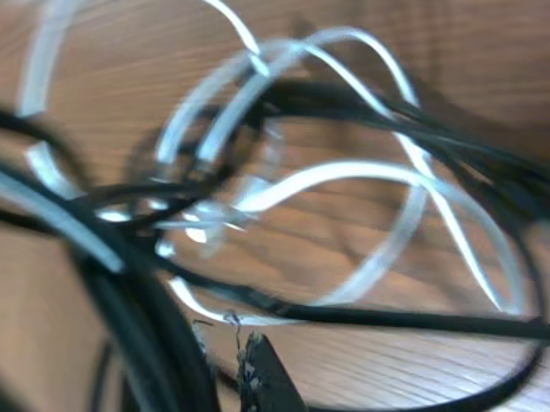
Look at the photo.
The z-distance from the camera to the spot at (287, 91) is 25 centimetres.
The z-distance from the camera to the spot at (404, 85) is 21 centimetres.
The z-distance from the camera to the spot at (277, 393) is 7 centimetres.
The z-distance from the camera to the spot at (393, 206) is 21 centimetres.
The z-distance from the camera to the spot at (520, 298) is 17 centimetres.
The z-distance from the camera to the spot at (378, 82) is 22 centimetres.
